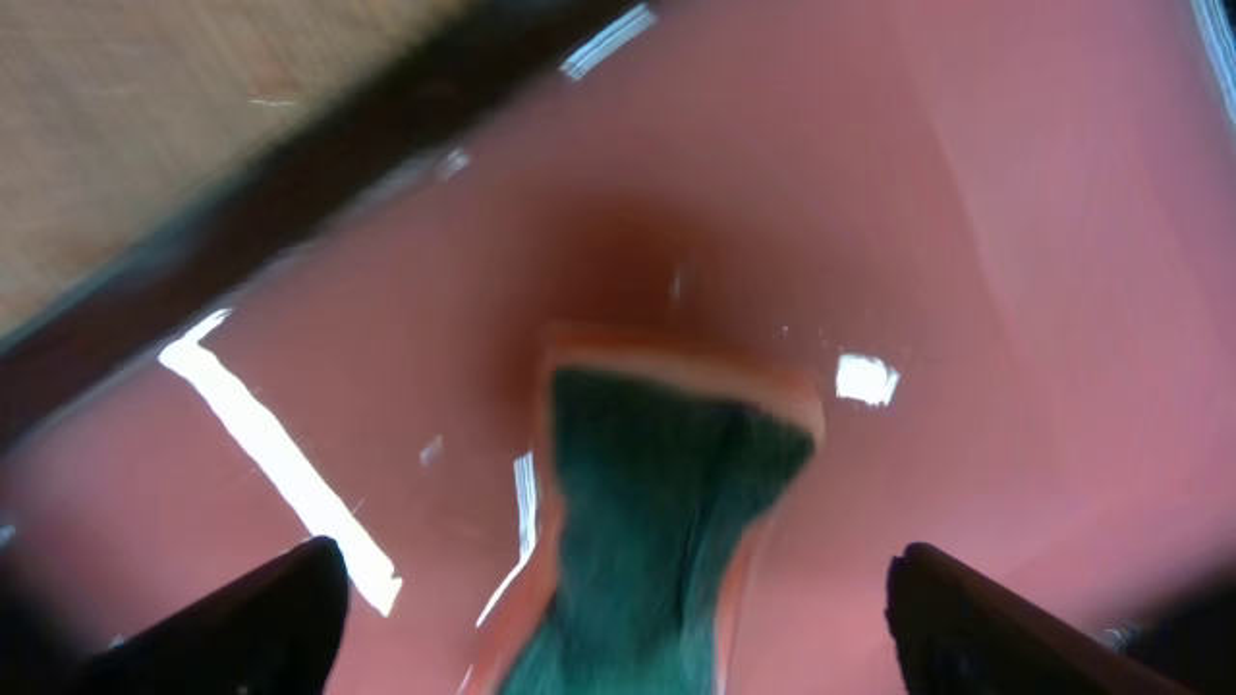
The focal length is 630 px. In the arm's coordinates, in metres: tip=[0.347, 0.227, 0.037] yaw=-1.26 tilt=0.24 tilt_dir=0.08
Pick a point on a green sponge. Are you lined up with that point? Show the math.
Green sponge: pixel (649, 520)
Spot straight below the gripper: (610, 531)
Gap right in the image: about 0.006 m
Gap up in the image: about 0.001 m
Image right, in the arm's axes = (cos(yaw), sin(yaw)) = (cos(-1.26), sin(-1.26)) = (0.306, -0.952)
Image up, in the arm's axes = (-sin(yaw), cos(yaw)) = (0.952, 0.306)
Move = gap right * image right + gap up * image up = 0.006 * (0.306, -0.952) + 0.001 * (0.952, 0.306) = (0.003, -0.005) m
Goal = tip + move = (0.347, 0.227) + (0.003, -0.005) = (0.350, 0.222) m
Length of the move = sqrt(0.003^2 + (-0.005)^2) = 0.006 m
Lined up (within 0.02 m)? 0.006 < 0.02, so yes
